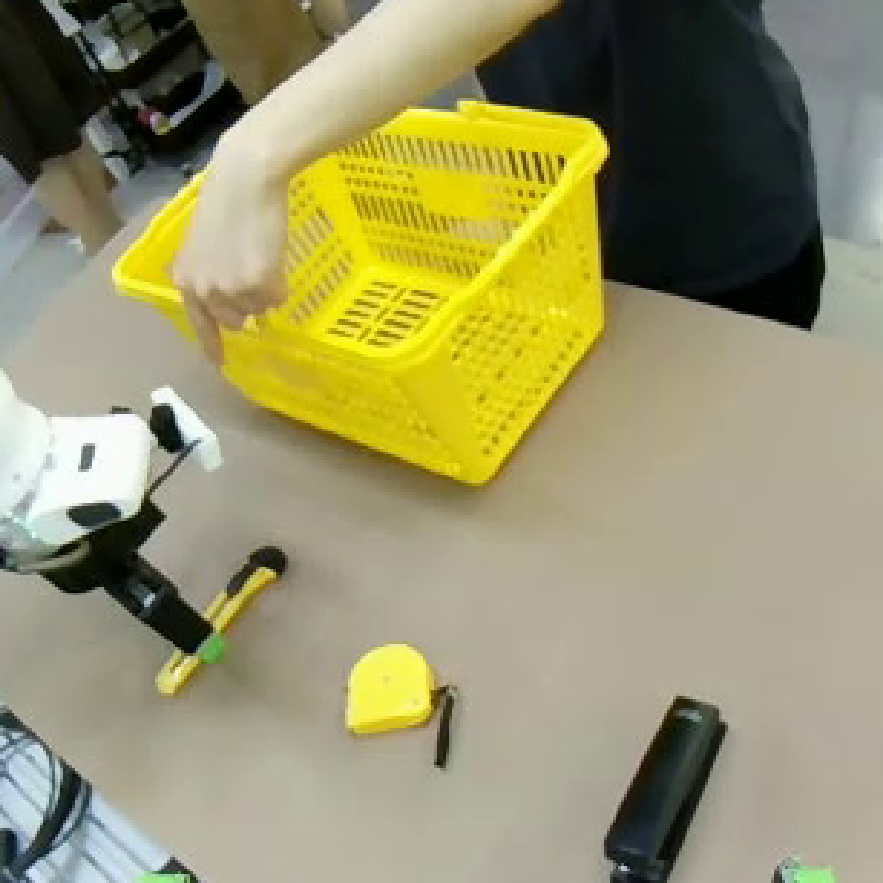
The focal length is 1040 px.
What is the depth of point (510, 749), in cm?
67.7
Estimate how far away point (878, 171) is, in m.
2.215
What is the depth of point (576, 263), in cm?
74.2
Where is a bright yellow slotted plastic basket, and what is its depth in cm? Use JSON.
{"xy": [418, 378], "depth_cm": 66.2}
